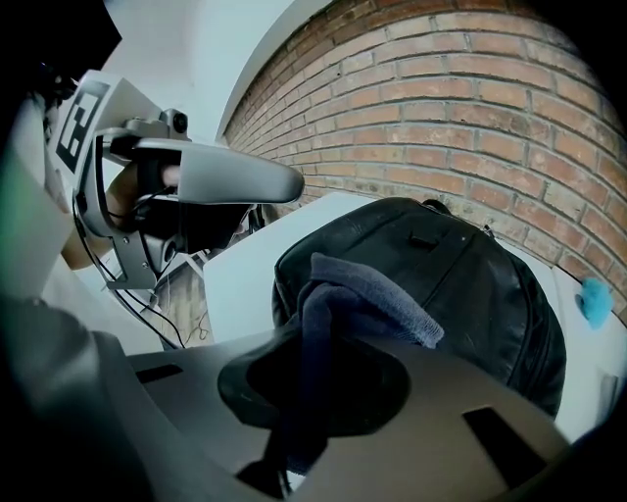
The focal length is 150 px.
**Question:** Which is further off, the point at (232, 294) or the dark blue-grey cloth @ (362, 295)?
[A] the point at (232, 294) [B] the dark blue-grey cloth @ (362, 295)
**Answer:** A

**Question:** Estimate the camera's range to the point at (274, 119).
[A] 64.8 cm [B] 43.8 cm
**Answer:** A

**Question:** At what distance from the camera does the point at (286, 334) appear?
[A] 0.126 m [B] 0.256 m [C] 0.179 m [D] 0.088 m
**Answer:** D

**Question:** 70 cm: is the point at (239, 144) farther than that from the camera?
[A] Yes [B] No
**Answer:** A

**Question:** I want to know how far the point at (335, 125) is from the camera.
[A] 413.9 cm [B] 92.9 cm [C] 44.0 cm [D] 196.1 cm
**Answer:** C

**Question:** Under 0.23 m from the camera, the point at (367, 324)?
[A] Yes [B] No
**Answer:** A

